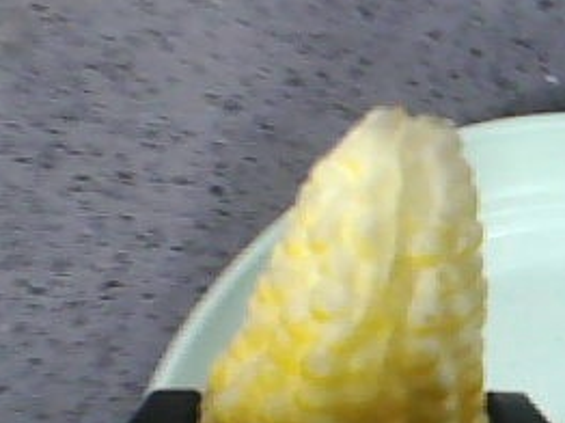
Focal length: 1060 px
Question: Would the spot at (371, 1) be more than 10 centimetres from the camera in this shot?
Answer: yes

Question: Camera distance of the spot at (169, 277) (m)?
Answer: 0.262 metres

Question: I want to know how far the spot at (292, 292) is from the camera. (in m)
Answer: 0.102 metres

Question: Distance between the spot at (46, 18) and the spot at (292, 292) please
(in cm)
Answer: 20.7 centimetres

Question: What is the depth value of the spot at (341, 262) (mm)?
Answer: 99 millimetres

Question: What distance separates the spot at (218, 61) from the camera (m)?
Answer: 0.269 metres

